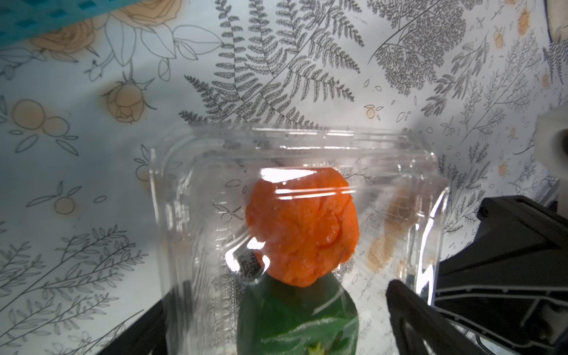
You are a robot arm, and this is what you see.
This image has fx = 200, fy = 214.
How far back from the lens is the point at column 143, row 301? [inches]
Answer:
5
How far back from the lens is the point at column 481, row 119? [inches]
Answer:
8
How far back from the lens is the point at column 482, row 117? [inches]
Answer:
8
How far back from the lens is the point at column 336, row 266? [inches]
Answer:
4
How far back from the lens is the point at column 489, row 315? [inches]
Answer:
5
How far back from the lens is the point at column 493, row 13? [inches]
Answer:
8
